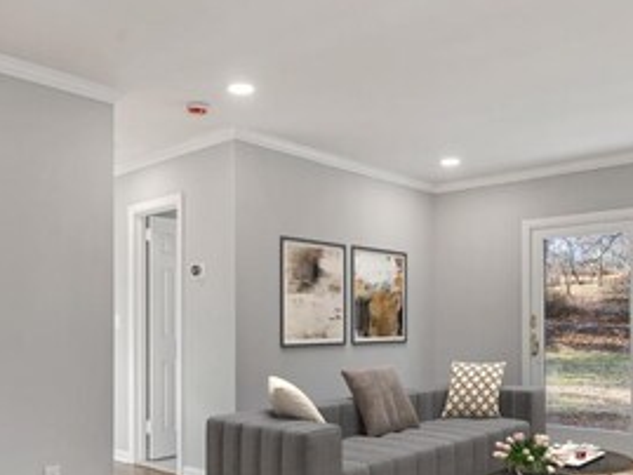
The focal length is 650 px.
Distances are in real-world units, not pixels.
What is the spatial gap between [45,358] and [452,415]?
318 centimetres

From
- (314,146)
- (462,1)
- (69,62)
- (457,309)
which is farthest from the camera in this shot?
(457,309)

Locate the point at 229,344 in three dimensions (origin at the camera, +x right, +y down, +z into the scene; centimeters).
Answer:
(-63, 78, 460)

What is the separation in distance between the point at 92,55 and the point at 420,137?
2.53 metres

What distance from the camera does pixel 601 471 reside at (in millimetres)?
3601

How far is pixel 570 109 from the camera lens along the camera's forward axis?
4.50m

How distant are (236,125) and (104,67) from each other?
1.23 meters

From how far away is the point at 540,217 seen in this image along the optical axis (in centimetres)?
601

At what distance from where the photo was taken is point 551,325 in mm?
5822

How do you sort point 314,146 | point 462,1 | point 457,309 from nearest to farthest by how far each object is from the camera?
point 462,1 → point 314,146 → point 457,309

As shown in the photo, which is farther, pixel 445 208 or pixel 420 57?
pixel 445 208

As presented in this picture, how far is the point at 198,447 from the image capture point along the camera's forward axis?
15.5 ft

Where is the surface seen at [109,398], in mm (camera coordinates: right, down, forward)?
(-1240, 971, 3768)

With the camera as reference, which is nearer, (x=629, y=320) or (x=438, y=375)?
(x=629, y=320)

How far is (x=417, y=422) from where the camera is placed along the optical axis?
4.83 metres

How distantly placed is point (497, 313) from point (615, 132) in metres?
1.91

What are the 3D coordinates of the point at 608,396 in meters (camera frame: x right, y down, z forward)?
(2.44, 1.36, 5.44)

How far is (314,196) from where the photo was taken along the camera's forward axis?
541 centimetres

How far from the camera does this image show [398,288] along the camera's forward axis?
613 centimetres

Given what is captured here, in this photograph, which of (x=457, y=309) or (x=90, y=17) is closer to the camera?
(x=90, y=17)

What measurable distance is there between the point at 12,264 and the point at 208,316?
1.64m

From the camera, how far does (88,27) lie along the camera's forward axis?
323cm

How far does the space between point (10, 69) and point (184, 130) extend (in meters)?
1.45
